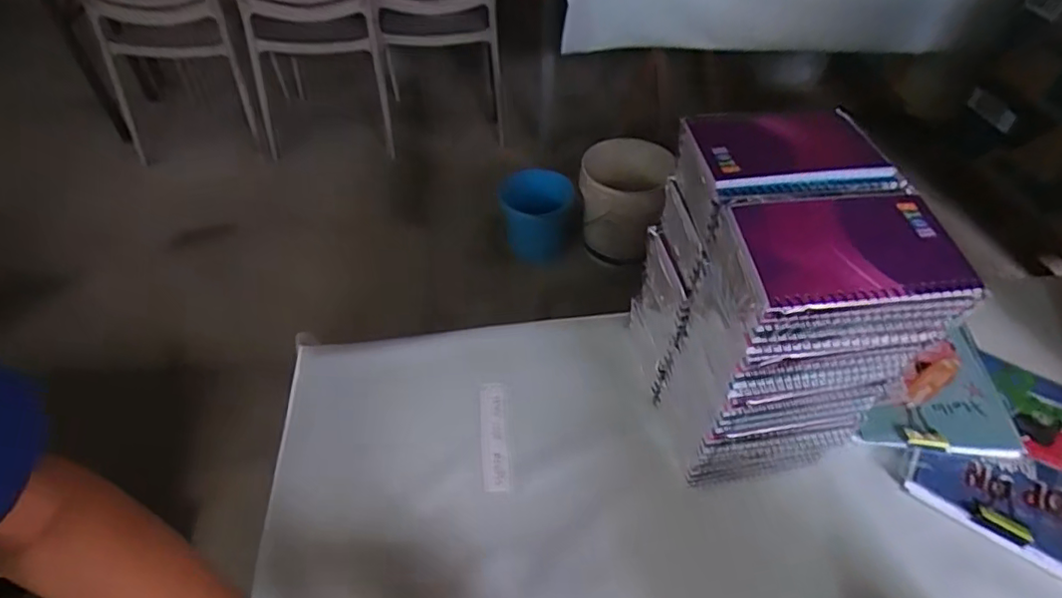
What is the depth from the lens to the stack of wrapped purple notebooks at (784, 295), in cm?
49.3
